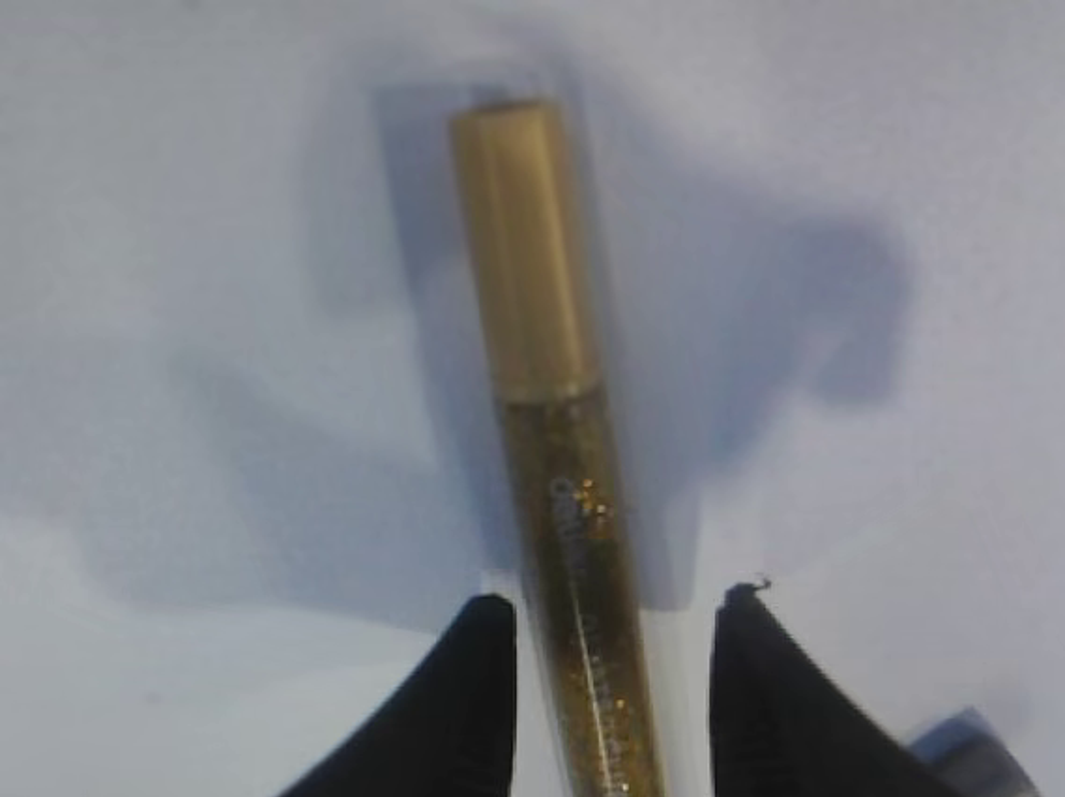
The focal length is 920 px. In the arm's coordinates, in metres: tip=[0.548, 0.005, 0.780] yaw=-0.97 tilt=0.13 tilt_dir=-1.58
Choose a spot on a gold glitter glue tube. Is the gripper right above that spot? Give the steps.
Gold glitter glue tube: at (560, 506)
Spot straight below the gripper: (615, 649)
Error right in the image ≈ -0.006 m
Error up in the image ≈ 0.023 m
Image right, in the arm's axes = (cos(yaw), sin(yaw)) = (cos(-0.97), sin(-0.97)) = (0.565, -0.825)
Image up, in the arm's axes = (-sin(yaw), cos(yaw)) = (0.825, 0.565)
Move = error right · image right + error up · image up = -0.006 · (0.565, -0.825) + 0.023 · (0.825, 0.565) = (0.016, 0.018) m
Target = tip + move = (0.548, 0.005) + (0.016, 0.018) = (0.564, 0.023) m
Length of the move = √(0.016² + 0.018²) = 0.024 m
Lined up (within 0.02 m)? 0.024 ≥ 0.02, so no
